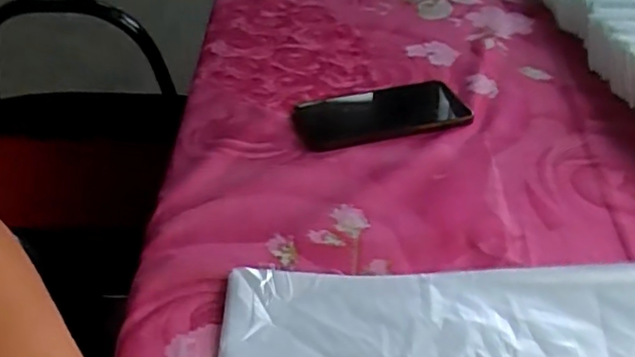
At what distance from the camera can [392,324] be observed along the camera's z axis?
37.8 centimetres

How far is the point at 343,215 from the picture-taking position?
45.5cm

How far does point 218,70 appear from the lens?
63.3cm

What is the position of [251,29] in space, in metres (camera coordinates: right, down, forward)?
(-0.080, -0.181, 0.698)

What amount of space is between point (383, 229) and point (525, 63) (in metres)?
0.312

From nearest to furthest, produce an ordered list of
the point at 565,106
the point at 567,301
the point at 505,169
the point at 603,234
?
the point at 567,301 → the point at 603,234 → the point at 505,169 → the point at 565,106

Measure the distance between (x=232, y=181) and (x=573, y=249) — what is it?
0.904 ft

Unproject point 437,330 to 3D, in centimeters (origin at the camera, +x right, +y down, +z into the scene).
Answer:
(7.7, 9.8, 37.2)

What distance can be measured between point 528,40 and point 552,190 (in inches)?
10.26

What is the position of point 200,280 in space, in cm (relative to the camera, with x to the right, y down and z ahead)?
(-8.3, 7.3, 41.0)

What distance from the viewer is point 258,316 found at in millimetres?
381

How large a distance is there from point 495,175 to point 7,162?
754 mm

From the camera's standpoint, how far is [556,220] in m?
0.454

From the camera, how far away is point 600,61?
2.033ft

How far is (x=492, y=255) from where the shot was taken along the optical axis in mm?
426

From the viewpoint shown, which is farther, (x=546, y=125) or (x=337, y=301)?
(x=546, y=125)

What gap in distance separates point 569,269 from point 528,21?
1.319 feet

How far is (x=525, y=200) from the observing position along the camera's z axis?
469mm

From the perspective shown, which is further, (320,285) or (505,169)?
(505,169)

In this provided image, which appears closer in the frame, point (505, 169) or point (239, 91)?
point (505, 169)

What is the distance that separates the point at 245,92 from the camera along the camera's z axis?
0.598 meters

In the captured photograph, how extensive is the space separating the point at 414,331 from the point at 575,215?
0.594 feet

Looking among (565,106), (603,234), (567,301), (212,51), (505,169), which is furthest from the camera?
(212,51)
